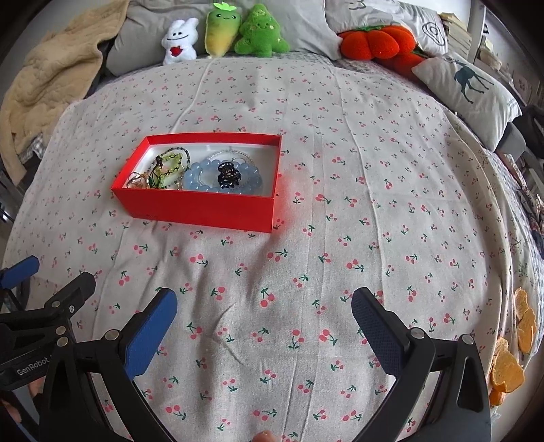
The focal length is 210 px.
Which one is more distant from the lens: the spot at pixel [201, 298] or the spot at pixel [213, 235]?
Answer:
the spot at pixel [213, 235]
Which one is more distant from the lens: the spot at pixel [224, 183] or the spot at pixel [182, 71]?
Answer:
the spot at pixel [182, 71]
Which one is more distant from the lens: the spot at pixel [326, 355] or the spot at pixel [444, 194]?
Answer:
the spot at pixel [444, 194]
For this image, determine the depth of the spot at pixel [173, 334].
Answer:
0.159m.
